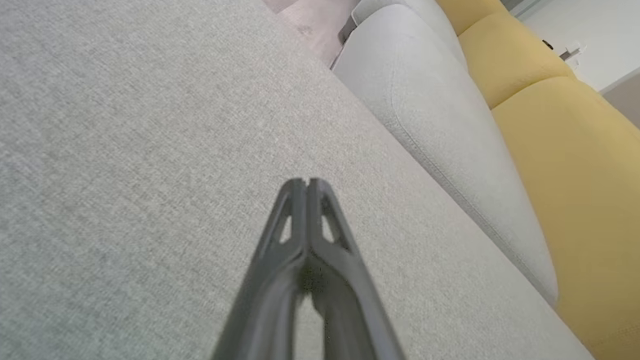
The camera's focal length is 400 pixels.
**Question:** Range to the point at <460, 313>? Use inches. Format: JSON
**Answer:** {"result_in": 11.7}

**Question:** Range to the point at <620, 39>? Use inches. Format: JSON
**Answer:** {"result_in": 73.9}

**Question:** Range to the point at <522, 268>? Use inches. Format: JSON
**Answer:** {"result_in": 29.0}

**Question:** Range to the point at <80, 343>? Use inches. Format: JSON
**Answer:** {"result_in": 4.7}

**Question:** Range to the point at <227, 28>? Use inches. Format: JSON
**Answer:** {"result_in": 11.2}

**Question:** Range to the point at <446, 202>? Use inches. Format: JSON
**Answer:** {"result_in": 17.2}

